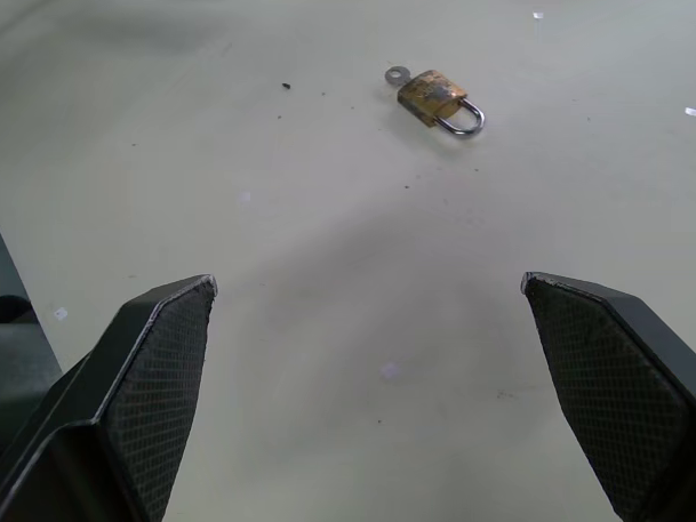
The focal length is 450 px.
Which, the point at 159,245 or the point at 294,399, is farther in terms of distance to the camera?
the point at 159,245

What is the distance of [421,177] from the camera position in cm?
16.6

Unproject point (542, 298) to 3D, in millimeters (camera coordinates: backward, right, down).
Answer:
(-97, 41, 8)

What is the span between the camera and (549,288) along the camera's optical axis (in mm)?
94

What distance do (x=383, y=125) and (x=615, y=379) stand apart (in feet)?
0.442

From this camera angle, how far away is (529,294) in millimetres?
102

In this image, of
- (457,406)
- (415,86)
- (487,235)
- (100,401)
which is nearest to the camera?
(100,401)

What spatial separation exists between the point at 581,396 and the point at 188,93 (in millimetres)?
199

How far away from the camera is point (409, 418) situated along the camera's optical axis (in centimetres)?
12.0

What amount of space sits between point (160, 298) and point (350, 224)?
93 millimetres

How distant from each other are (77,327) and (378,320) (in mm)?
106

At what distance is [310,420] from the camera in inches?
4.85

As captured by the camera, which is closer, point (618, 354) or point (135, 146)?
point (618, 354)

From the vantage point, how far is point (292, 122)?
189 millimetres

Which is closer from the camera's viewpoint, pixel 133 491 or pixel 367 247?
pixel 133 491

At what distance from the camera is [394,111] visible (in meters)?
0.183

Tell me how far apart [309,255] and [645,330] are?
10.6cm

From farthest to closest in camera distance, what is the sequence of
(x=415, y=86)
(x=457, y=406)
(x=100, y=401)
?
(x=415, y=86)
(x=457, y=406)
(x=100, y=401)

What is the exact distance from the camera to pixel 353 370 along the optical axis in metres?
0.132

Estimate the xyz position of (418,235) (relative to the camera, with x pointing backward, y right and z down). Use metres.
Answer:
(-0.154, 0.024, -0.009)

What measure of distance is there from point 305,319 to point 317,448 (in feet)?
0.130

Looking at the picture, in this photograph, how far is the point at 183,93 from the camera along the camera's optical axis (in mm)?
207

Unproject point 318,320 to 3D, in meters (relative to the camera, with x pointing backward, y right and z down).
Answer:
(-0.142, -0.009, 0.019)
